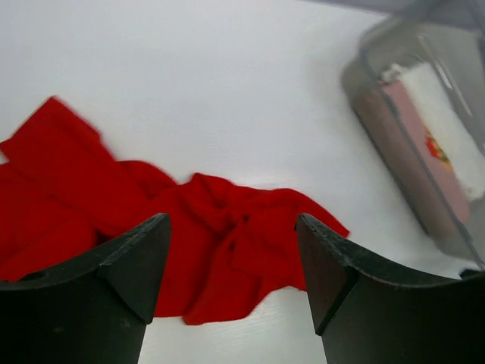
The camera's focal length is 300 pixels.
Along where the gripper points, the separation between its tips and the red cloth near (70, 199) is 11.0 cm.
Seen from the wrist camera, the red cloth is offset from the fingertips by 18.4 cm left.
